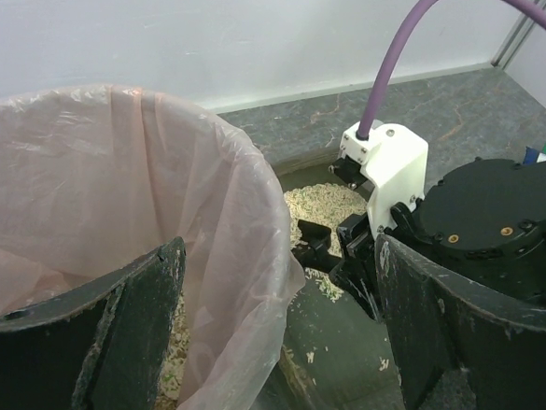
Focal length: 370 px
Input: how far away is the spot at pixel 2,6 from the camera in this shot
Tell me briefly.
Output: From where the picture was taken, the spot at pixel 2,6 is about 44.6 centimeters away.
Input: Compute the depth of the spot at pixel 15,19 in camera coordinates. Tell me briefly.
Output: The camera sees the spot at pixel 15,19 at a depth of 46.0 centimeters.
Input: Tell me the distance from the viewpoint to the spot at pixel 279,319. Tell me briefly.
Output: Looking through the camera, the spot at pixel 279,319 is about 18.2 centimeters away.
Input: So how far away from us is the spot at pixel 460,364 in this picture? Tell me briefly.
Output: In this image, the depth of the spot at pixel 460,364 is roughly 7.7 centimeters.
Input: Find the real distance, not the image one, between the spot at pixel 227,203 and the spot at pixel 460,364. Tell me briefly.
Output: Straight-line distance, the spot at pixel 227,203 to the spot at pixel 460,364: 18.7 centimeters.
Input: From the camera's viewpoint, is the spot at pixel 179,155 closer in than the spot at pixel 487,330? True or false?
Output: False.
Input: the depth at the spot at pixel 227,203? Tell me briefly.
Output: The depth of the spot at pixel 227,203 is 24.6 centimeters.
